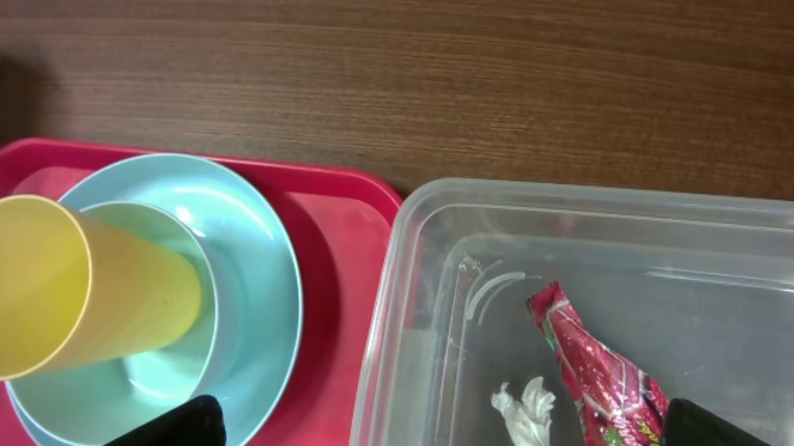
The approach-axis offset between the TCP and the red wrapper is 90 mm.
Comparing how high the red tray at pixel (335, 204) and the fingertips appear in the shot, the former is higher.
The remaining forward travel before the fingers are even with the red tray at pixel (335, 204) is 180 mm.
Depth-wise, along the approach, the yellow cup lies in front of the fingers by 83 mm.
